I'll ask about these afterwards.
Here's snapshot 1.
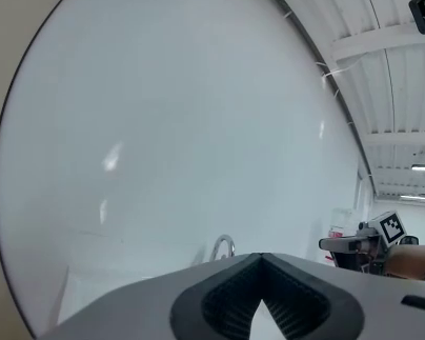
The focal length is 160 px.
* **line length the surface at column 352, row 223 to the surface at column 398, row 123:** 218.2cm
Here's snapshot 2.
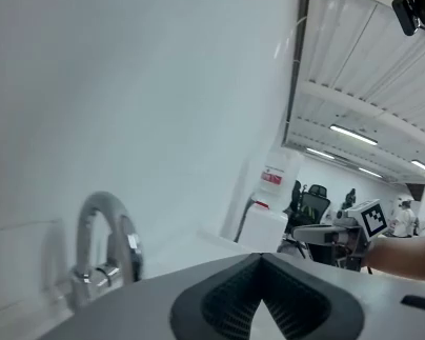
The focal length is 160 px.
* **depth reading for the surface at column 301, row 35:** 132.4cm
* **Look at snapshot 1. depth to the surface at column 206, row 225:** 68.8cm
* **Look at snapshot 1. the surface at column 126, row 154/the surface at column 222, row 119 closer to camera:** the surface at column 126, row 154
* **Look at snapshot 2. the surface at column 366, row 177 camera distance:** 379.9cm
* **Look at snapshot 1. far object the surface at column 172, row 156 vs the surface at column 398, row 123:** the surface at column 398, row 123
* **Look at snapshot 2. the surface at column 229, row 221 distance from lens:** 136.4cm
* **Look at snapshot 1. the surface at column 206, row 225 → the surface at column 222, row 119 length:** 48.1cm
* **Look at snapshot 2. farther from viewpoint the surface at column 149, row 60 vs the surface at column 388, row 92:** the surface at column 388, row 92
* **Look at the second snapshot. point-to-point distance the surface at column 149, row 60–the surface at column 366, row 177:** 643.5cm
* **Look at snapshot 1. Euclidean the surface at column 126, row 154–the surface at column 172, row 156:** 16.0cm
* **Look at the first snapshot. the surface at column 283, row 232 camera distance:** 96.9cm
